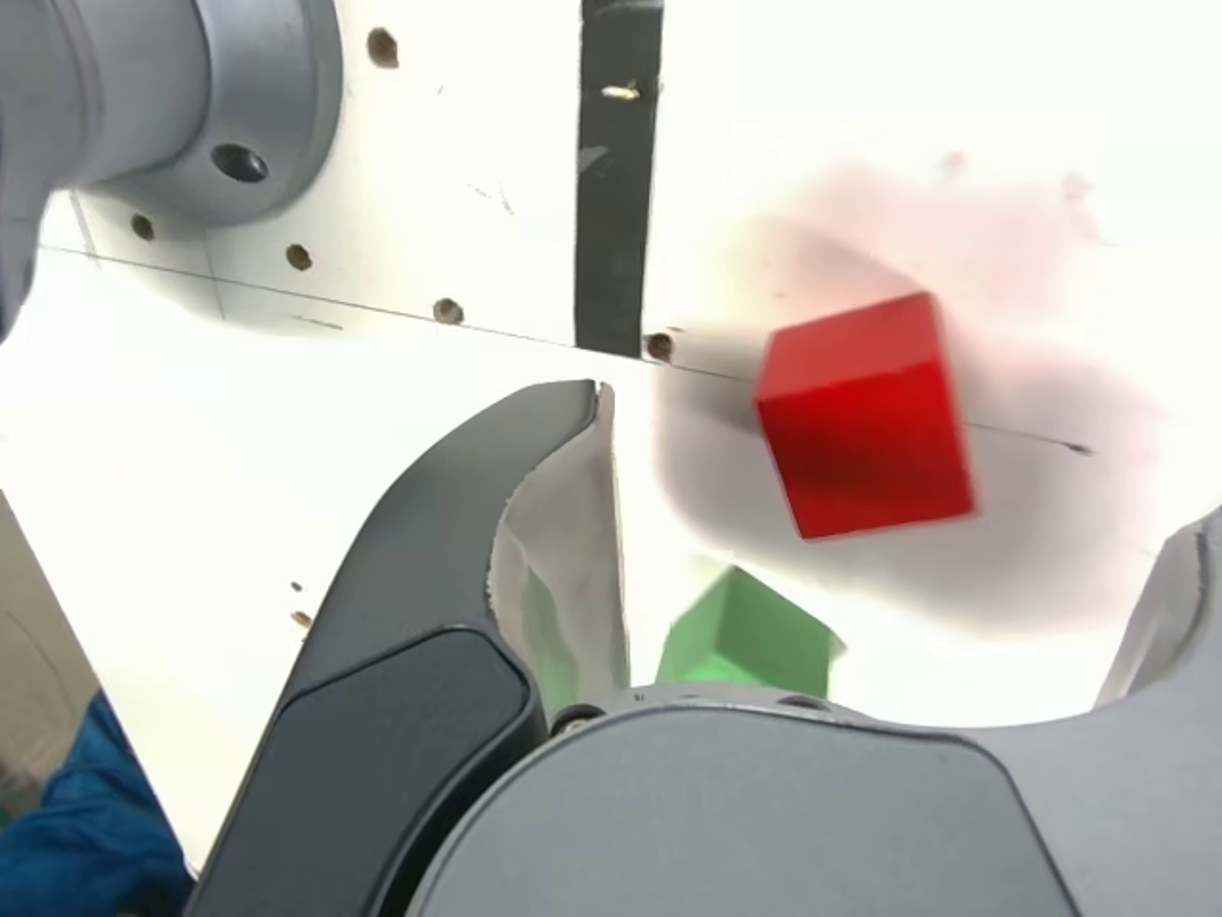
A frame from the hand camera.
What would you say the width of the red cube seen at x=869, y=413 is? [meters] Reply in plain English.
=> The width of the red cube seen at x=869, y=413 is 0.040 meters.
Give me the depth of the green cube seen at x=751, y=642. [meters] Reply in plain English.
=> Relative to the camera, the green cube seen at x=751, y=642 sits at a depth of 0.222 meters.
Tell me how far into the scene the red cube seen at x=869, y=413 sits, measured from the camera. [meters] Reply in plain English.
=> The red cube seen at x=869, y=413 appears at a camera distance of 0.159 meters.
